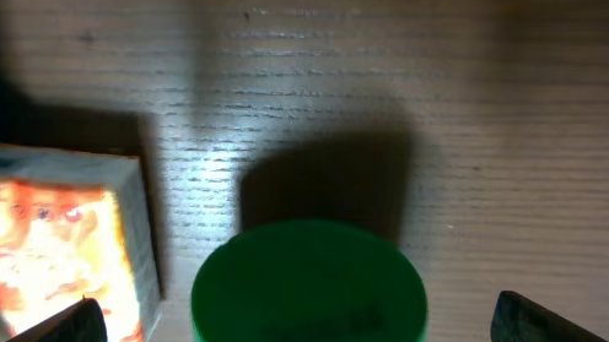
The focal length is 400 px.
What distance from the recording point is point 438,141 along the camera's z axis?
0.416ft

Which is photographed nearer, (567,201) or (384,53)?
(384,53)

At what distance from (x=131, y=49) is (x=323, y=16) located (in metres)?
0.056

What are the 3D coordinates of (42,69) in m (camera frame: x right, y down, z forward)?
(-0.080, -0.031, 0.119)

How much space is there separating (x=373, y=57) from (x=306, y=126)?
0.029 m

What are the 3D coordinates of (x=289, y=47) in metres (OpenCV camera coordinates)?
(-0.004, -0.035, 0.114)

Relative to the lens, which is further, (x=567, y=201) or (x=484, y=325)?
(x=484, y=325)

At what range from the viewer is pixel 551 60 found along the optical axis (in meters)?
0.115

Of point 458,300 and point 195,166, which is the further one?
point 458,300

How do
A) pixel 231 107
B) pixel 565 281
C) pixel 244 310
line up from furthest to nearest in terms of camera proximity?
pixel 565 281, pixel 231 107, pixel 244 310

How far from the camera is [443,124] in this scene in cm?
12.4

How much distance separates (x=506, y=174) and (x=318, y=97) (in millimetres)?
67

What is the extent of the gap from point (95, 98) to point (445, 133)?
4.31 inches

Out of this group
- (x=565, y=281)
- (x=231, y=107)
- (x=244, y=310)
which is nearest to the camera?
(x=244, y=310)

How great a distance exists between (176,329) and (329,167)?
104 mm

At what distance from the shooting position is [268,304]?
105 millimetres

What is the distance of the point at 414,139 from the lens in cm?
12.7

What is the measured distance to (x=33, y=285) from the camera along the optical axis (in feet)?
0.397

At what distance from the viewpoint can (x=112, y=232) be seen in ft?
0.376

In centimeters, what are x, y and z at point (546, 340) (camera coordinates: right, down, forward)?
(4.5, 3.2, 7.5)

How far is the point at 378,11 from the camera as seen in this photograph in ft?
0.360

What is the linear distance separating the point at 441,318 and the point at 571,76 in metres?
0.101

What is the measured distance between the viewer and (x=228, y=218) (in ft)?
0.468
